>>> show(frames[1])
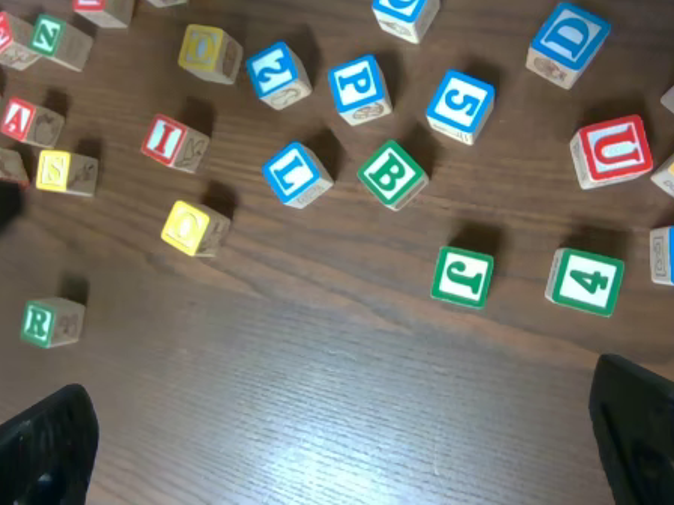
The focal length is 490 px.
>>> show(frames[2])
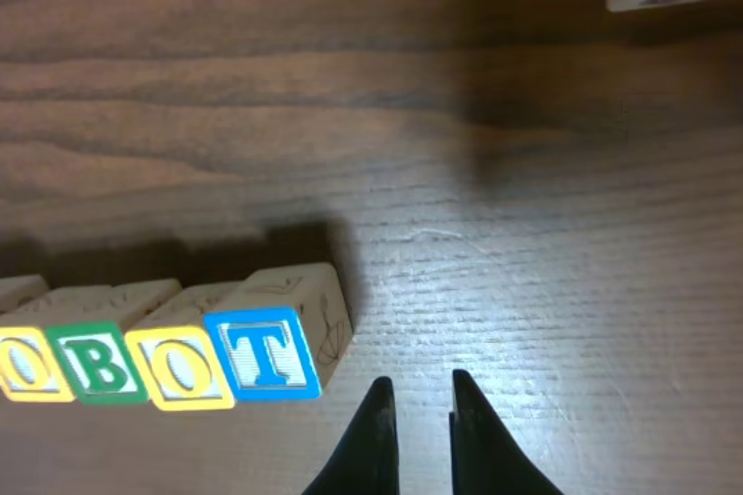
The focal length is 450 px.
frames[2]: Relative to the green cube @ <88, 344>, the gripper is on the right.
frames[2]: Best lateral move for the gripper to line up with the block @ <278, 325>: left.
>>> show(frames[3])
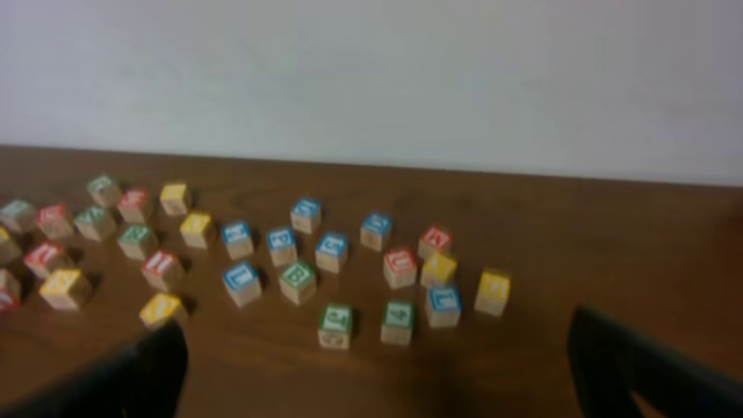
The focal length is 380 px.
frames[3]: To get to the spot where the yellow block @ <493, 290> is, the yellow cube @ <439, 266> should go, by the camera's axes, 2.2 inches to the right, 0.9 inches down and 0.9 inches back.
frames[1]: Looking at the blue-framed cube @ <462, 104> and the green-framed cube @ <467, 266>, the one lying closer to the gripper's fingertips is the green-framed cube.
